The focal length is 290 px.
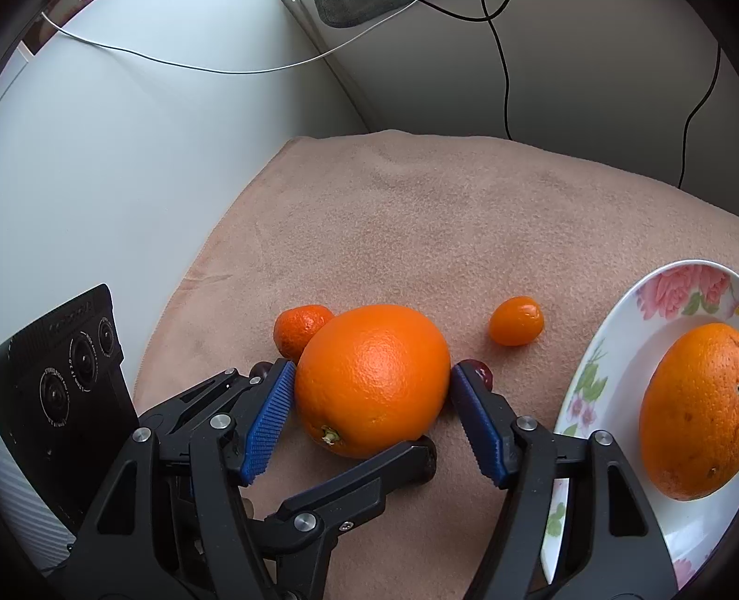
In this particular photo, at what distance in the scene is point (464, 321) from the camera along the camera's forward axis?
0.490ft

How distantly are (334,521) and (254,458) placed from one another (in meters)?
0.031

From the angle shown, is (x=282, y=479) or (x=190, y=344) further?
(x=190, y=344)

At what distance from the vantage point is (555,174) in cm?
15.6

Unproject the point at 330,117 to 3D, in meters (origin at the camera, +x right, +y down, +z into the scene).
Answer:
(-0.062, -0.289, 0.386)

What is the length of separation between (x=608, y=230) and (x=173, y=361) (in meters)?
0.395

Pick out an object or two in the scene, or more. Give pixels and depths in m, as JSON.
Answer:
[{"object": "kumquat", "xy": [515, 321], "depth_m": 0.120}, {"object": "big orange", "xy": [373, 370], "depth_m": 0.094}, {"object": "flowered plate", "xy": [597, 351], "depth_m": 0.086}]

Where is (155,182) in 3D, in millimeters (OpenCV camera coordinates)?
(-239, -129, 234)

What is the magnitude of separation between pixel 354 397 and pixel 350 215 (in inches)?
6.53

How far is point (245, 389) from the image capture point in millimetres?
140

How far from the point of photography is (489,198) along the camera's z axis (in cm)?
17.3

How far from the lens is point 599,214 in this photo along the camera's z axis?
5.20 inches

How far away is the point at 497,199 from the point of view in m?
0.170

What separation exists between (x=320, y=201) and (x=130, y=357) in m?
0.305

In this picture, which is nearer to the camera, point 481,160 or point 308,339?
point 308,339

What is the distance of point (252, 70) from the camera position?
25.9 cm

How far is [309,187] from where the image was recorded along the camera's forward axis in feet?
0.897
